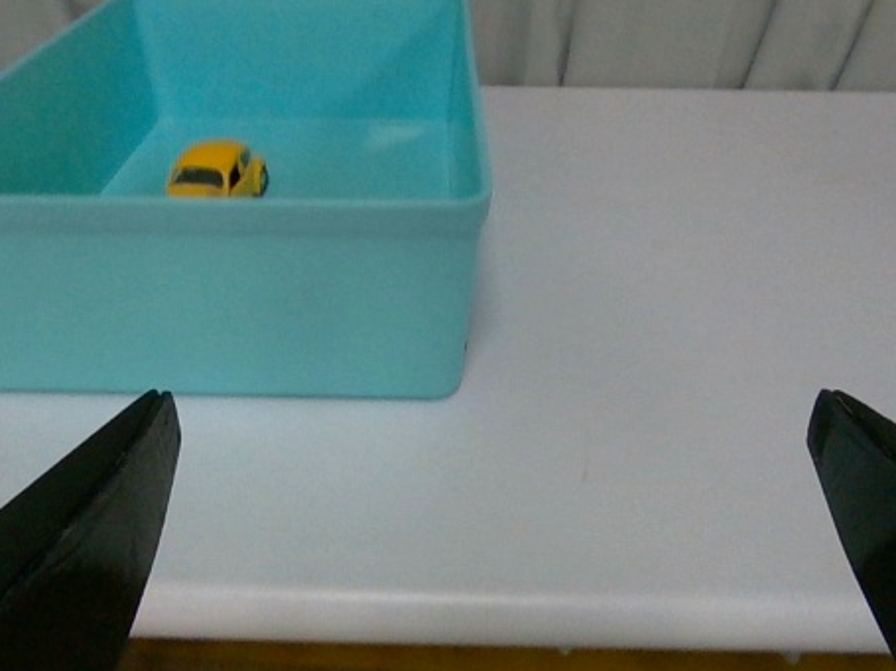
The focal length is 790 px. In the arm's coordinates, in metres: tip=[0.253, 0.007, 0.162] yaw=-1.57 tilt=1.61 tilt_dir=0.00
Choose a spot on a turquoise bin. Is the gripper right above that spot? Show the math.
Turquoise bin: at (205, 311)
Spot straight below the gripper: below the picture
Error right in the picture ≈ -0.090 m
Error up in the picture ≈ 0.193 m
Picture right, in the arm's axes = (cos(yaw), sin(yaw)) = (cos(-1.57), sin(-1.57)) = (0.001, -1.000)
Picture up, in the arm's axes = (-sin(yaw), cos(yaw)) = (1.000, 0.001)
Move = error right × picture right + error up × picture up = -0.090 × (0.001, -1.000) + 0.193 × (1.000, 0.001) = (0.193, 0.090) m
Goal = tip + move = (0.253, 0.007) + (0.193, 0.090) = (0.446, 0.097) m
Length of the move = √(0.193² + 0.090²) = 0.213 m
Lined up (within 0.02 m)? 0.213 ≥ 0.02, so no
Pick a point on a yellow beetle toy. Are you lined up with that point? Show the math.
Yellow beetle toy: at (217, 170)
Spot straight below the gripper: below the picture
Error right in the picture ≈ -0.121 m
Error up in the picture ≈ 0.358 m
Picture right, in the arm's axes = (cos(yaw), sin(yaw)) = (cos(-1.57), sin(-1.57)) = (0.001, -1.000)
Picture up, in the arm's axes = (-sin(yaw), cos(yaw)) = (1.000, 0.001)
Move = error right × picture right + error up × picture up = -0.121 × (0.001, -1.000) + 0.358 × (1.000, 0.001) = (0.358, 0.121) m
Goal = tip + move = (0.253, 0.007) + (0.358, 0.121) = (0.611, 0.128) m
Length of the move = √(0.358² + 0.121²) = 0.378 m
Lined up (within 0.02 m)? 0.378 ≥ 0.02, so no
